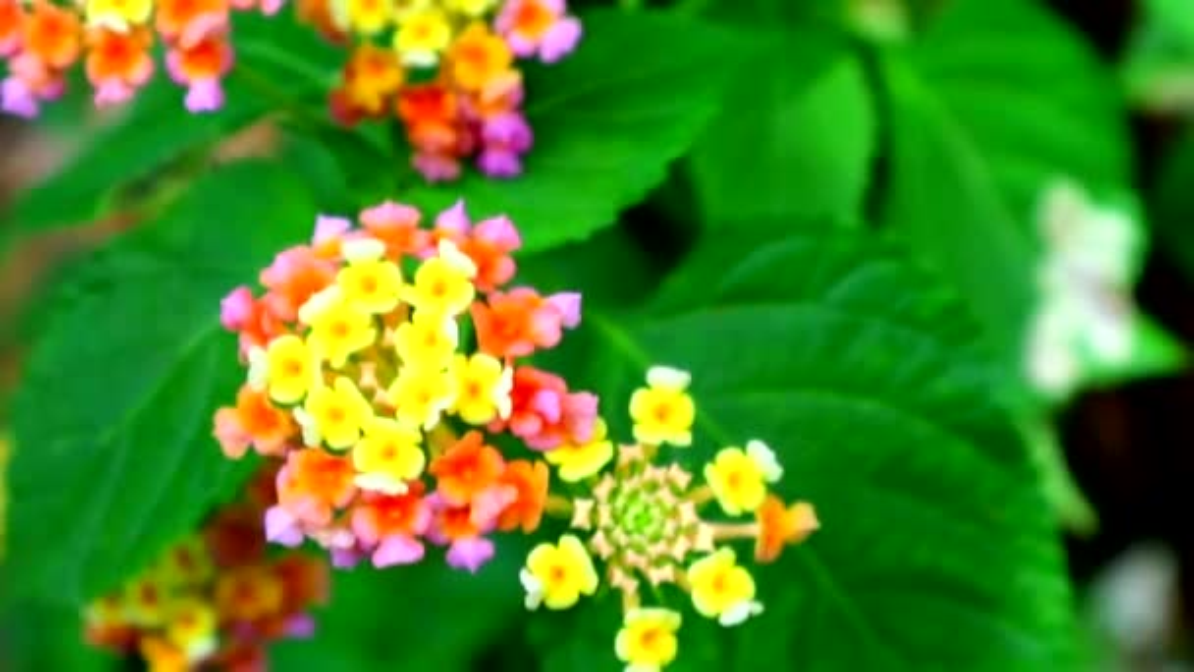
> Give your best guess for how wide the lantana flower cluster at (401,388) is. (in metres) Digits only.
0.032
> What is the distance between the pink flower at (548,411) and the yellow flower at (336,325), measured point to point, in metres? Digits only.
0.019
